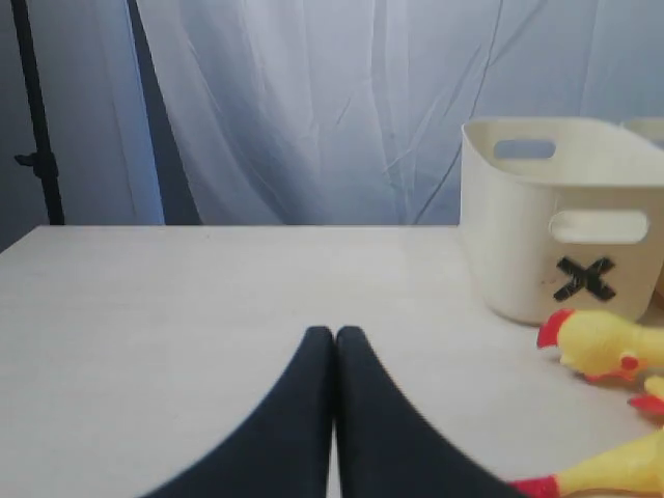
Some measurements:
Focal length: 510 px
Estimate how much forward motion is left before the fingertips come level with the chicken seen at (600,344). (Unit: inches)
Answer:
9.5
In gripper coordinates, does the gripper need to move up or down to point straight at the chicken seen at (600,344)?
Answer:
down
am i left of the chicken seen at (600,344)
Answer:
Yes.
